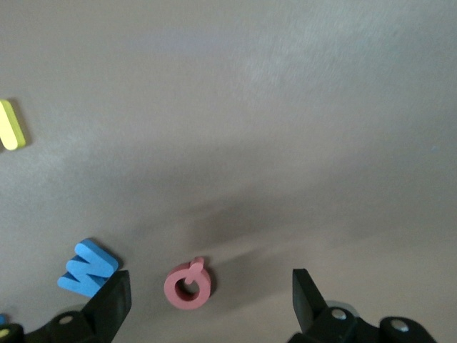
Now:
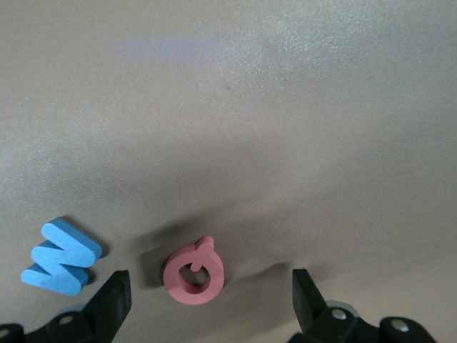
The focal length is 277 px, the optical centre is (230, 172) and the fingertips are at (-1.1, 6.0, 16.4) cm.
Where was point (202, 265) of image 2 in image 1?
[193, 280]
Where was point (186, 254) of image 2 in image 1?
[181, 270]
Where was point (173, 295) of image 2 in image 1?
[171, 302]
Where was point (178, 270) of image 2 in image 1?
[175, 283]
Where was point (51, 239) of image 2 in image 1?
[81, 255]
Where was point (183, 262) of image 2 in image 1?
[179, 277]
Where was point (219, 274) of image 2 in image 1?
[206, 287]
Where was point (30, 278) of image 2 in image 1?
[64, 283]
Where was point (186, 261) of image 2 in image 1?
[181, 276]
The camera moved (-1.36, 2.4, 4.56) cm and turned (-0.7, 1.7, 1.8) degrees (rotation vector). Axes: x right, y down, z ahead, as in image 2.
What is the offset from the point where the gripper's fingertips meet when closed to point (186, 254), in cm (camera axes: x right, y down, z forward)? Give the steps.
In image 1: (181, 270)
Lens distortion: small, but there's too little parallax to triangulate reliably
Depth: about 14.6 cm
Right of the camera = (x - centre x) * depth / focal length = (186 - 230) * 14.6 / 277 = -2.3 cm
Down from the camera = (y - centre y) * depth / focal length = (254 - 172) * 14.6 / 277 = 4.3 cm
Offset = (right, down, depth) - fingertips = (-2.3, 4.3, 14.6) - (-1.1, 6.0, 16.4) = (-1.2, -1.7, -1.8) cm
Is that point where the fingertips would close? no
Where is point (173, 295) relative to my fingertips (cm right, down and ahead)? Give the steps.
In image 1: (171, 302)
Lens distortion: small
Without the rotation = (171, 302) rotated by (0.7, -1.7, -1.8) degrees = (167, 301)
Shift in x = 167 - 173 = -6 px, too small to triangulate
Depth: about 15.1 cm
Right of the camera = (x - centre x) * depth / focal length = (173 - 230) * 15.1 / 277 = -3.1 cm
Down from the camera = (y - centre y) * depth / focal length = (295 - 172) * 15.1 / 277 = 6.7 cm
Offset = (right, down, depth) - fingertips = (-3.1, 6.7, 15.1) - (-1.1, 6.0, 16.4) = (-2.0, 0.7, -1.3) cm
Is that point where the fingertips would close? maybe
